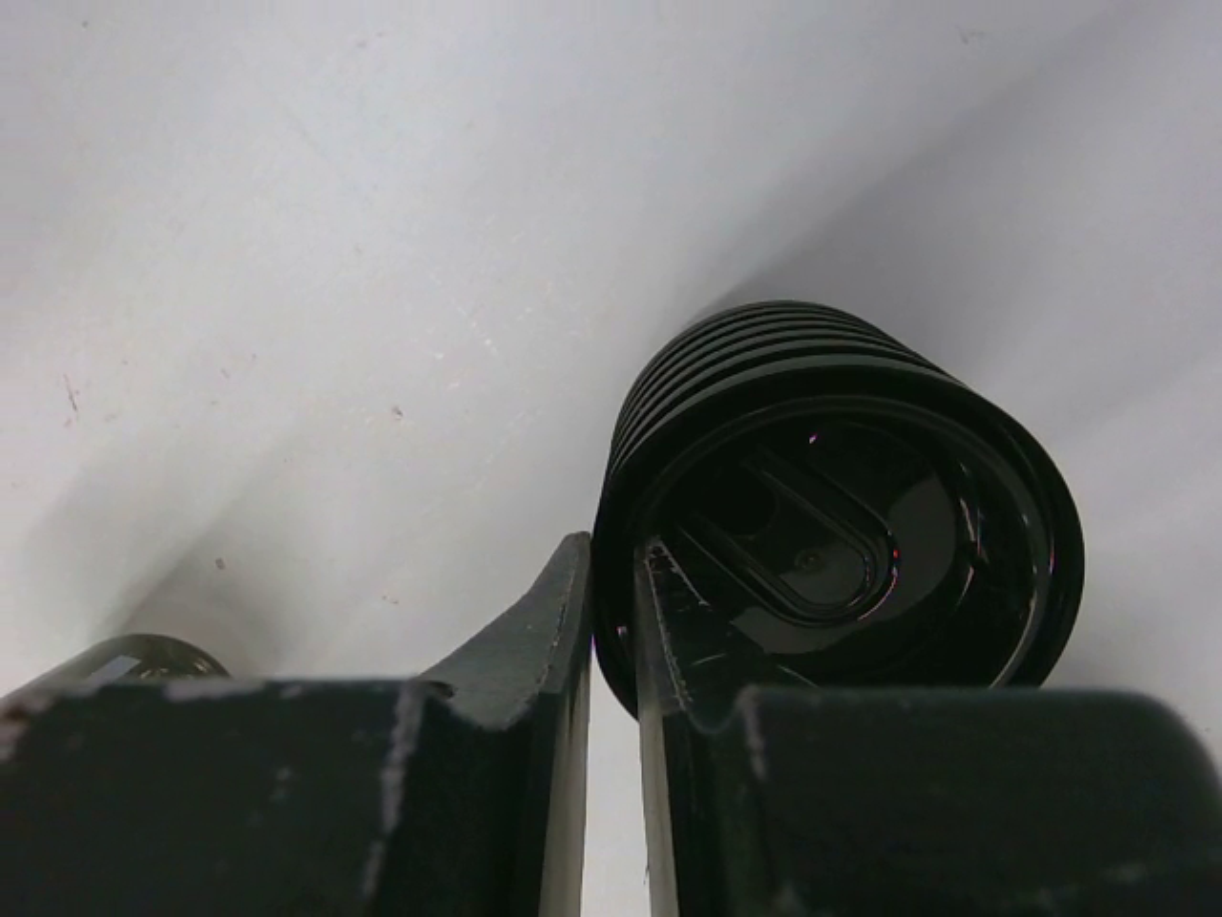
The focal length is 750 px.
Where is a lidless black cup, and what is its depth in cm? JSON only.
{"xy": [850, 524], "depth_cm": 15.3}
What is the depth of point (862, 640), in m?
0.160
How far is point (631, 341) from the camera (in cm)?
21.5
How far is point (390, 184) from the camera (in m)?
0.207
